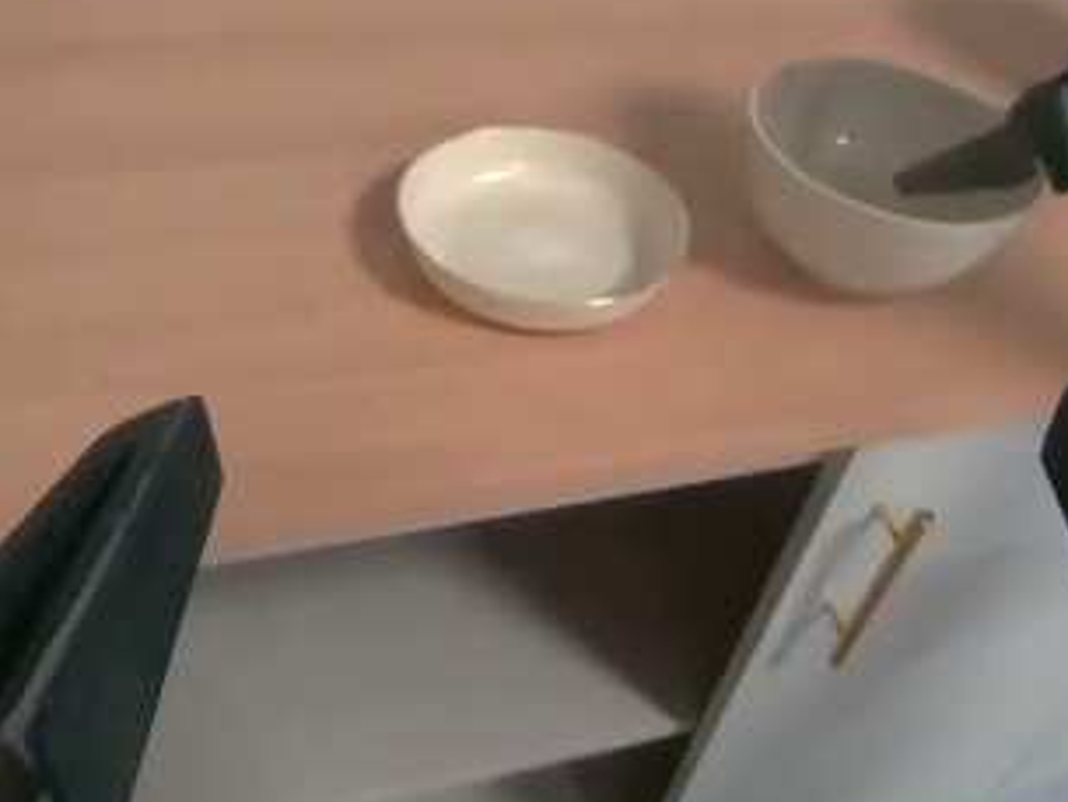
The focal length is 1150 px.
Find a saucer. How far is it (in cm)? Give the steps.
Pixel: (544, 222)
Edges: (400, 229), (688, 229)
Apparent size = 688 − 400 = 288 px
Actual size ≈ 14.1 cm
Depth = focal length × actual size ÷ apparent size = 1150 × 14.1 ÷ 288 = 56.3 cm
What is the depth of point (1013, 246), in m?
0.642
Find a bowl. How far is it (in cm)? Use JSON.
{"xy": [873, 166], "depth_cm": 61.2}
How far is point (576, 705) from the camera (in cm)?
84.0
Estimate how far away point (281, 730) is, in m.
0.780
